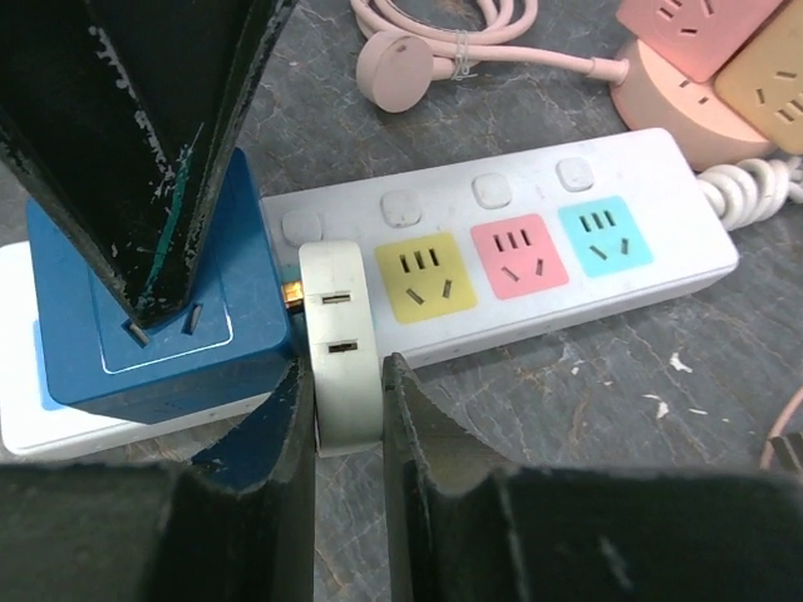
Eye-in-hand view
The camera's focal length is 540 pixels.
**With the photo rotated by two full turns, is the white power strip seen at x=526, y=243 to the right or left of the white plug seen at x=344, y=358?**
right

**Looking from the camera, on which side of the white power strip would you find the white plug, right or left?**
left

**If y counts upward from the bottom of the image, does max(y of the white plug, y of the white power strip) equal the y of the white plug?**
no

